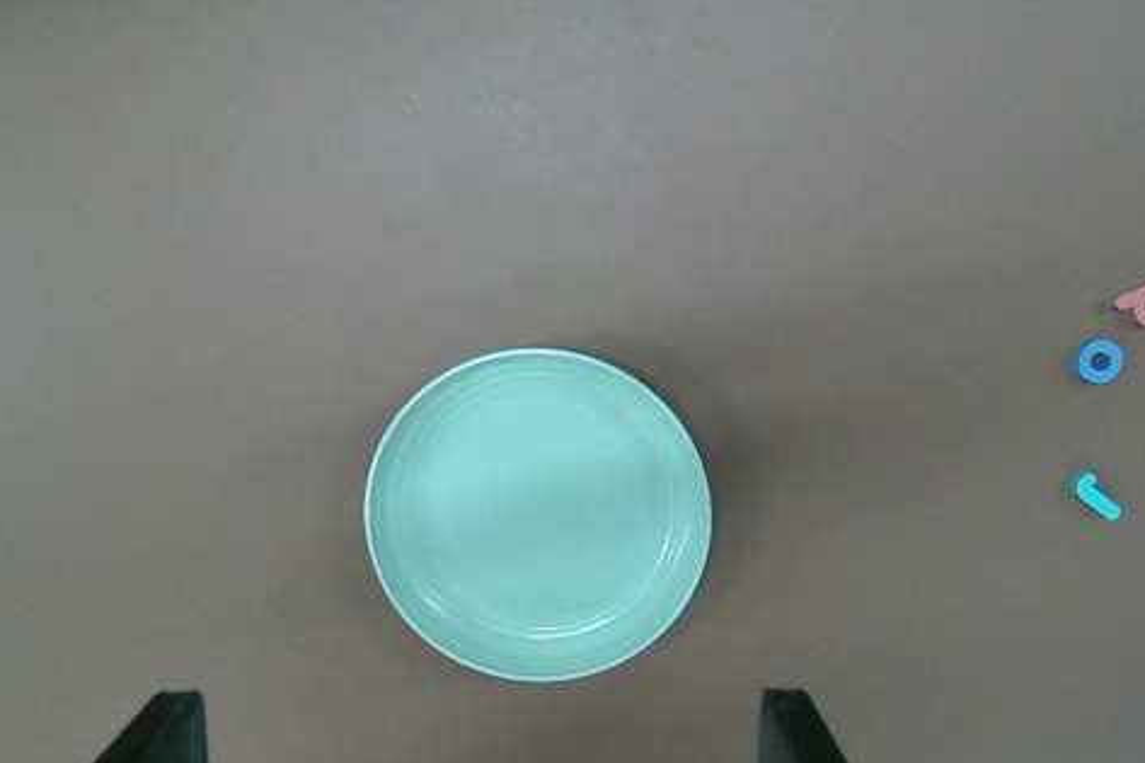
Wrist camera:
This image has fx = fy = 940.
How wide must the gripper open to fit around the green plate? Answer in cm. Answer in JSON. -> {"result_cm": 19.7}
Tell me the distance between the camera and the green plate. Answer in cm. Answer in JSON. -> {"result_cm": 55.2}
